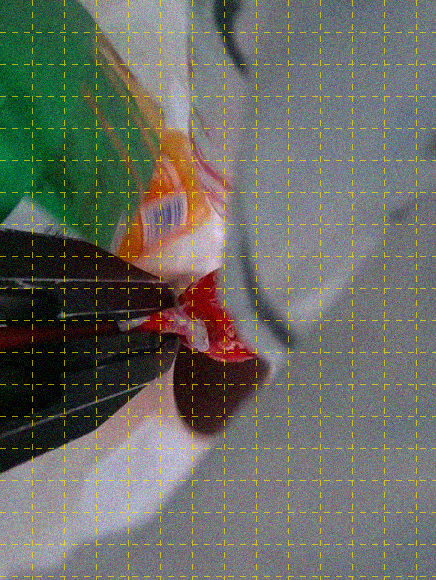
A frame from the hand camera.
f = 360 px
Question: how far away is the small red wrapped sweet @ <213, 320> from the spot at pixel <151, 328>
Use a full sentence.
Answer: The distance from the spot at pixel <151, 328> to the small red wrapped sweet @ <213, 320> is 20 millimeters.

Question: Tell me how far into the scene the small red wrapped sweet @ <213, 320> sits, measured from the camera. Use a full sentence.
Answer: Judging by eye, the small red wrapped sweet @ <213, 320> is 90 millimeters from the camera.

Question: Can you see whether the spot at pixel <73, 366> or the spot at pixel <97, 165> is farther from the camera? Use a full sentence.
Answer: Of the spot at pixel <73, 366> and the spot at pixel <97, 165>, the camera is farther from the spot at pixel <97, 165>.

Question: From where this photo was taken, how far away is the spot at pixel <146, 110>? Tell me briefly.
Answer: The depth of the spot at pixel <146, 110> is 150 millimeters.

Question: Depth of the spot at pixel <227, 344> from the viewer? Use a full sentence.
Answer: From where the picture was taken, the spot at pixel <227, 344> is about 92 millimeters away.

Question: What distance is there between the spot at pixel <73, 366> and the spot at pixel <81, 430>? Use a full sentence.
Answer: The straight-line distance between the spot at pixel <73, 366> and the spot at pixel <81, 430> is 11 millimeters.

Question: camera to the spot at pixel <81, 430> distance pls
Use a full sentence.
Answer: The spot at pixel <81, 430> is at a depth of 62 millimeters.

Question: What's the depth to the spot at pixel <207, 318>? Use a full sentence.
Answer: Measured from the camera, the spot at pixel <207, 318> is 89 millimeters away.

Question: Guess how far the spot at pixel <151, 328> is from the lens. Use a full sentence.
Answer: The spot at pixel <151, 328> has a depth from the camera of 74 millimeters.

